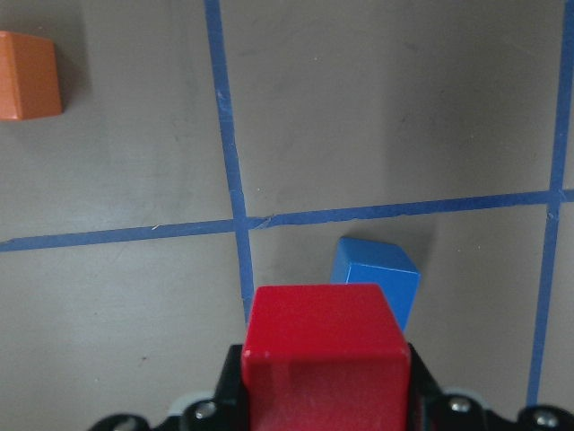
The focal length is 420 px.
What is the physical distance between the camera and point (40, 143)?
294mm

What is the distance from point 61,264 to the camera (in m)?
0.32

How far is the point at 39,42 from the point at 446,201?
0.963 ft

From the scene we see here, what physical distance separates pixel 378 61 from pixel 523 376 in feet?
0.96

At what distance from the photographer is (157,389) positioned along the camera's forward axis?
1.170ft

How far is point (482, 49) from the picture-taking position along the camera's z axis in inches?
11.01

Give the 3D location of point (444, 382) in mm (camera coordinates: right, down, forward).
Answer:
(134, 144, 359)

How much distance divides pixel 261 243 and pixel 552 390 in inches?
11.32

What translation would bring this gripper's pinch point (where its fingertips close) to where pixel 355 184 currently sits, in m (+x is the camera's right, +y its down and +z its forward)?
(0.037, -0.080, 0.146)

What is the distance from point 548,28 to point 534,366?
26.9 centimetres

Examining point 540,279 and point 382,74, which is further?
point 540,279

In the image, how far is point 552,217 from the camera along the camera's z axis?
1.036 ft

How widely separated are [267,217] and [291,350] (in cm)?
19.4

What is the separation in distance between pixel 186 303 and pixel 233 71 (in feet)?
0.59

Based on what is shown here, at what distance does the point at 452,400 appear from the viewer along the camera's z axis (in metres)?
0.11

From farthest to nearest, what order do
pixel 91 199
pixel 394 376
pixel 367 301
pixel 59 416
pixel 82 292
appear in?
pixel 59 416, pixel 82 292, pixel 91 199, pixel 367 301, pixel 394 376

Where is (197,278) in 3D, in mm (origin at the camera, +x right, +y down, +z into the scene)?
(-71, 49, 327)

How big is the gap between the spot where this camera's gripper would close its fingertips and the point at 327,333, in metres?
0.04

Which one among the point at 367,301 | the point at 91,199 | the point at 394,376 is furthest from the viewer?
the point at 91,199

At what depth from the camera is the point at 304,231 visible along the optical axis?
0.32 meters

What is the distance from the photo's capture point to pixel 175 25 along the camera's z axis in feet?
0.90

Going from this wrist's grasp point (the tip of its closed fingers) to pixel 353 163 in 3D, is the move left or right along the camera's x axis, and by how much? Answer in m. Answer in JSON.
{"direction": "right", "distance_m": 0.035}

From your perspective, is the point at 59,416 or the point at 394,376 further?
the point at 59,416

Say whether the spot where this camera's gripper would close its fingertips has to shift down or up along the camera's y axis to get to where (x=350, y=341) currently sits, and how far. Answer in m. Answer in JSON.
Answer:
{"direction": "up", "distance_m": 0.020}

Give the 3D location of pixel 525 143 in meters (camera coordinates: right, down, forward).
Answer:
(0.169, -0.052, 0.299)

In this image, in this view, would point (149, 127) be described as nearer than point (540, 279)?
Yes

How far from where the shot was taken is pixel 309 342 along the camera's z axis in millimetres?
126
